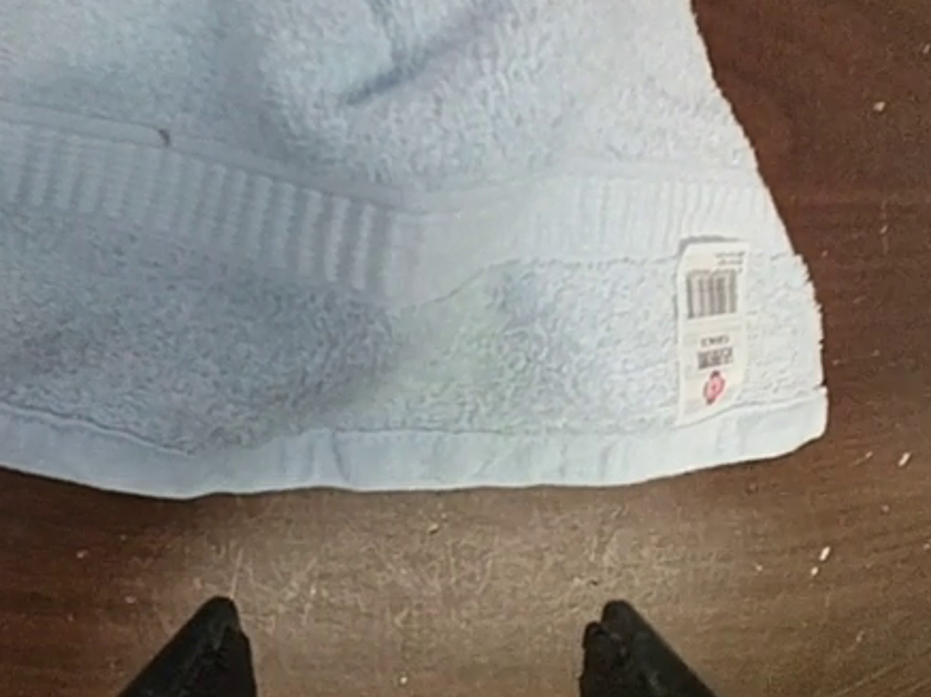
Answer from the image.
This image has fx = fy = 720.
[request] Tell me how the hand must move, in its own frame, to be at the label. (in cm) Roughly is fine. Write numbers in words.
[reply] right eight centimetres, up one centimetre, forward ten centimetres
[request] Are the gripper fingertips closer than 20 centimetres to the towel at pixel (256, 128)?
[reply] yes
